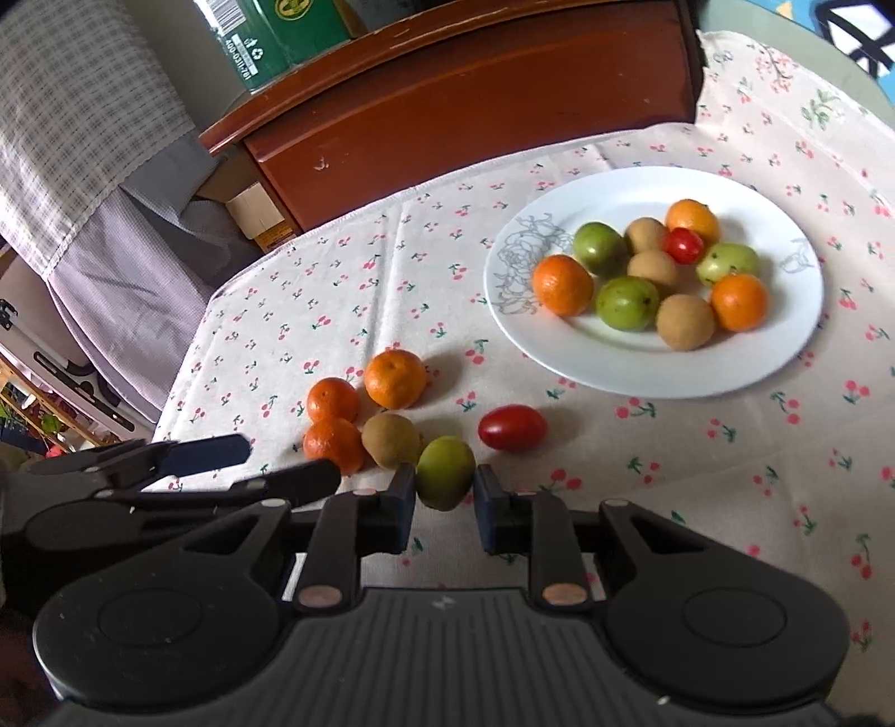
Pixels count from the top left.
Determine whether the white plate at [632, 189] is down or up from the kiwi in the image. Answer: Up
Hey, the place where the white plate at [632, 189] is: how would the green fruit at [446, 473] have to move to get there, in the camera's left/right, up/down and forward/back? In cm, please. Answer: Right 13.6 cm; up 16.7 cm; forward 11.7 cm
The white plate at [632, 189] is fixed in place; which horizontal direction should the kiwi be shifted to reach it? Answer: Right
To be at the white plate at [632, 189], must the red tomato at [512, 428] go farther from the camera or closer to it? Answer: Farther
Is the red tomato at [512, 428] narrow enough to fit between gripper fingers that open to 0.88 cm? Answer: No
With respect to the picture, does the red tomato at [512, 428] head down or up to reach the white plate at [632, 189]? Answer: Up
